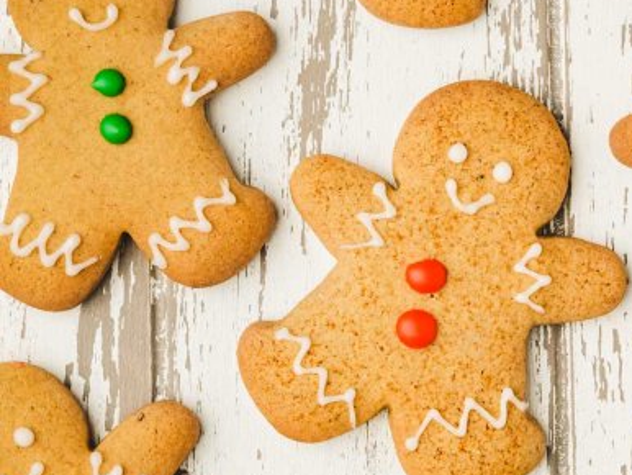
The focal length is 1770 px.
1. What's the end-to-end length of the white icing decoration at x=465, y=416 (centimeters)? Digits only.
3.0
2. What distance separates the white icing decoration at x=465, y=416 from the camera (centimeters)? Digits only.
43.5
3. how wide is the brown baked cookie at x=436, y=292, more than 14 cm?
no
4. Let me know the depth of the brown baked cookie at x=436, y=292. (Unit: centimeters) Digits only.
43.9
